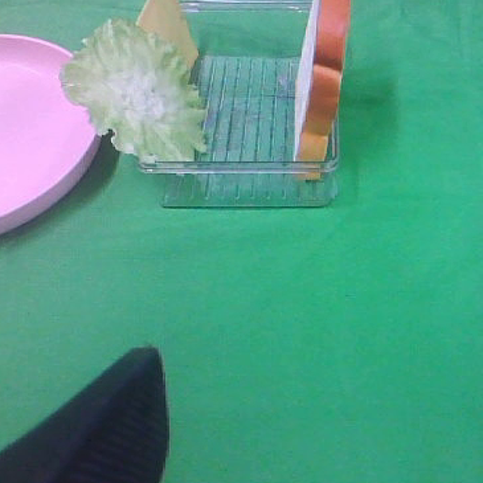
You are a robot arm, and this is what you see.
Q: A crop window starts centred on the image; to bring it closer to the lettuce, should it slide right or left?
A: left
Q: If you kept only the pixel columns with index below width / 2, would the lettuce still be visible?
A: yes
